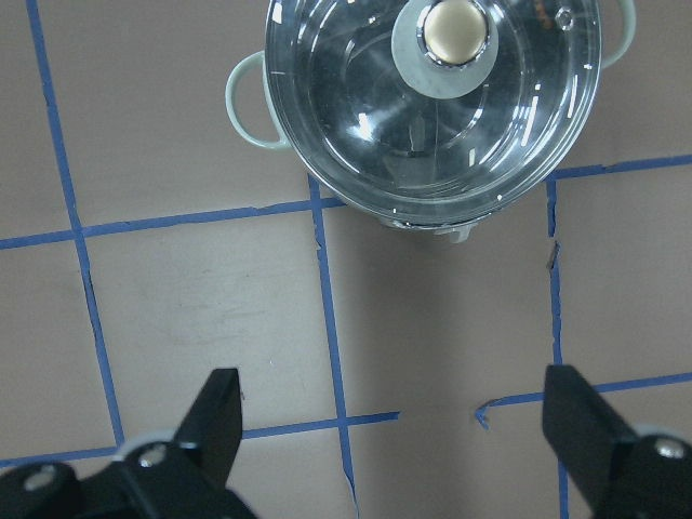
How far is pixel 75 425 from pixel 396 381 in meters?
0.348

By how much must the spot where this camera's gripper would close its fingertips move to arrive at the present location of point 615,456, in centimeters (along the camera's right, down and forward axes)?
(4.4, 0.4, -5.2)

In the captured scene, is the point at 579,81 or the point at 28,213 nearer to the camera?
the point at 579,81

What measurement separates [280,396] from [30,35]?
429 millimetres

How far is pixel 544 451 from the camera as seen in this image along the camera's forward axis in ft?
1.865

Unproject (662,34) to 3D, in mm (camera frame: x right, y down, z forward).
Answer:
(303, -221, 496)

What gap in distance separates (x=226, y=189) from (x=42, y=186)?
0.587ft

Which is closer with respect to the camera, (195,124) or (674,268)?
(195,124)

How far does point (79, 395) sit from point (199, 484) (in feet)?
1.739

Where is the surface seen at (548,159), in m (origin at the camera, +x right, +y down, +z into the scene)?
(0.145, -0.074, 0.378)

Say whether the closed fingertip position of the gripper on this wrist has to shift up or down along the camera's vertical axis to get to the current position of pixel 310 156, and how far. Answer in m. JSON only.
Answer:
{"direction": "up", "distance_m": 0.113}

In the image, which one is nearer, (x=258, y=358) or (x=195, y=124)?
(x=195, y=124)

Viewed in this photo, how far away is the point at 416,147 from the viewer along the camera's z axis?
17.60 inches

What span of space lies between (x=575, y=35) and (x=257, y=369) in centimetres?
42.2

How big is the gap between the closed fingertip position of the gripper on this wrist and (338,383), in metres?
0.399

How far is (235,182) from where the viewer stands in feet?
1.655

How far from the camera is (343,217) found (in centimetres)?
51.5

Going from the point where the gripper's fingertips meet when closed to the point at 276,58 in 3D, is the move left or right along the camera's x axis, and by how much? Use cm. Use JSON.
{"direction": "left", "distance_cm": 6.7}

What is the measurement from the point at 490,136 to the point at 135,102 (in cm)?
33.5

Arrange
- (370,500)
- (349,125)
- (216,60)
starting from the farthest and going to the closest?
(370,500)
(216,60)
(349,125)

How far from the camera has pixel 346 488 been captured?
22.30 inches

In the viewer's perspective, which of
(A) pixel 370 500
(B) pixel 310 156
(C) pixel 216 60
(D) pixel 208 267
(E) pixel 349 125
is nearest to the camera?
(B) pixel 310 156

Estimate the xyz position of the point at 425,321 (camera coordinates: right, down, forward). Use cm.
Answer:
(7.5, 6.8, 53.7)

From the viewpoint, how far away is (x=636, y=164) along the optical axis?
51.8cm

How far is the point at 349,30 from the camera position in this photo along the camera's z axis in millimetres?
421

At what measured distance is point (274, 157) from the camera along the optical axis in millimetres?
502

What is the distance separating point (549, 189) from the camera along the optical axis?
51.9 centimetres
